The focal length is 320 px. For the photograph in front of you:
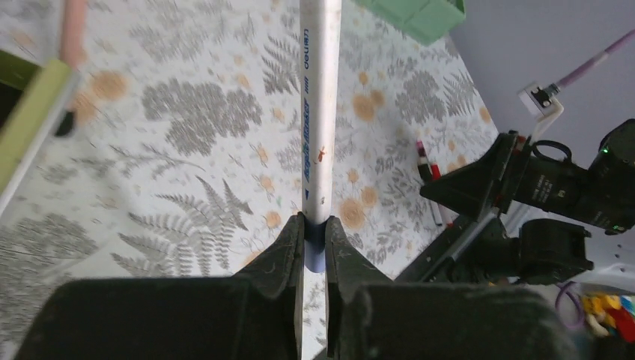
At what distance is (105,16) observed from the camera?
325mm

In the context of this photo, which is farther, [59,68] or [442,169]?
[442,169]

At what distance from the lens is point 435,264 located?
517mm

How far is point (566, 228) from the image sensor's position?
17.50 inches

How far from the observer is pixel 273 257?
0.093m

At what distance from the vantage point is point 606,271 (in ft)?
1.373

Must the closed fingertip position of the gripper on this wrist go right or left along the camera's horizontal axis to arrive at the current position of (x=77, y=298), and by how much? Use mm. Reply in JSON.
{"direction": "left", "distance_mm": 23}

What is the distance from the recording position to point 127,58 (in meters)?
0.326

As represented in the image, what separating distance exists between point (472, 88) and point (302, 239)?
72.6 cm

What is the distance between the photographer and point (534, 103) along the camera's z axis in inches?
13.83

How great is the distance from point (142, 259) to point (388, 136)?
0.380 m

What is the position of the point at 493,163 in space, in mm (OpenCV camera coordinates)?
(189, -21, 347)

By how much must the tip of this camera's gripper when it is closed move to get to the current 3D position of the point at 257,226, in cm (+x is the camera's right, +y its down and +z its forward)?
(-6.5, 2.8, 20.8)

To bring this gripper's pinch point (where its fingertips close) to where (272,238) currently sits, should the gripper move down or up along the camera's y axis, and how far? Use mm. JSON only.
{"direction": "down", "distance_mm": 44}

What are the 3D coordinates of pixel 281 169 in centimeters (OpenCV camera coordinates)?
(-4.5, -1.7, 39.2)

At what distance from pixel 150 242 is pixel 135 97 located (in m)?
0.145

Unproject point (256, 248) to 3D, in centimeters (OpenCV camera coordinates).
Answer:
(-6.8, 7.0, 34.9)

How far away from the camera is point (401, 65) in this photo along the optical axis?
1.921 feet

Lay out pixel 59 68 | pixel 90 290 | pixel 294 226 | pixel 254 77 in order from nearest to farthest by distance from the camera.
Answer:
1. pixel 90 290
2. pixel 294 226
3. pixel 59 68
4. pixel 254 77

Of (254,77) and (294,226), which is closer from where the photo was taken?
(294,226)

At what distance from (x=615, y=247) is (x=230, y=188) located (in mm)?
510

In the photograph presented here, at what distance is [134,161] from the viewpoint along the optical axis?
12.04 inches

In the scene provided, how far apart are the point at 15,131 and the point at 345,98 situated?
1.237ft

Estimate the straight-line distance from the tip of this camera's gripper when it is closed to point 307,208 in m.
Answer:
0.019

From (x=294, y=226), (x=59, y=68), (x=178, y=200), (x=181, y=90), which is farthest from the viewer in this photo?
(x=181, y=90)

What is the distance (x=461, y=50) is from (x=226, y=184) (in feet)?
2.126

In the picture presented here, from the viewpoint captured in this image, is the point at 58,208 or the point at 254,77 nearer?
the point at 58,208
